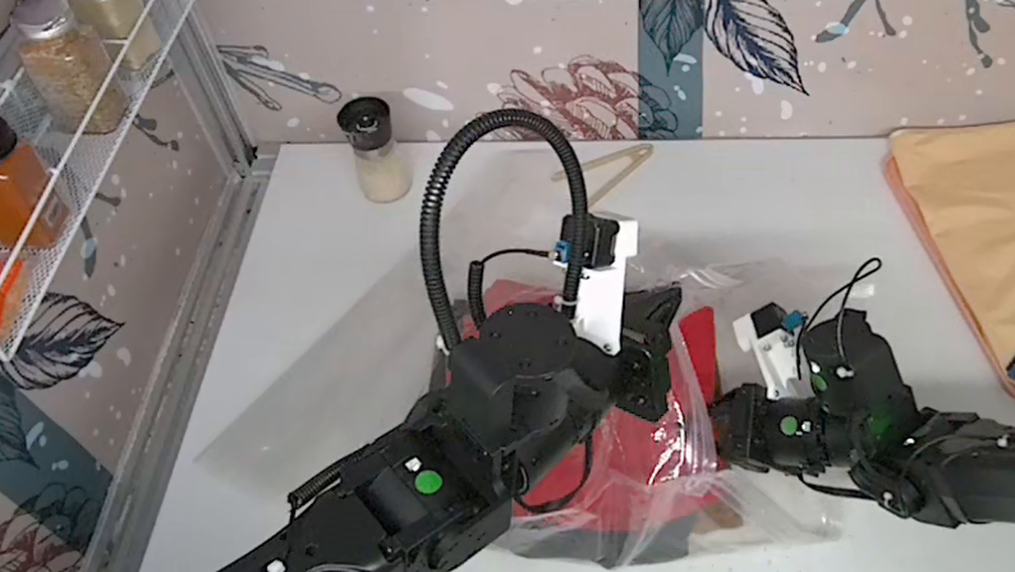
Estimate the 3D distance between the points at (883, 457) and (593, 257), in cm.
30.3
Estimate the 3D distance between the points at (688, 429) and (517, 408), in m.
0.25
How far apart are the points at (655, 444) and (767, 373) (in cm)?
13.1
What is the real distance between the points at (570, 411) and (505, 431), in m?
0.07
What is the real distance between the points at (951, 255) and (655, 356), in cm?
61.1
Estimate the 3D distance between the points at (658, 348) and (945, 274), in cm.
58.4
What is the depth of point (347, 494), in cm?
52.4
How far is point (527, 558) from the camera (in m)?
0.85
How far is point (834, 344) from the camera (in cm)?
70.8
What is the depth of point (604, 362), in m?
0.65
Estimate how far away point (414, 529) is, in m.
0.52
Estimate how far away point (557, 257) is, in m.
0.59
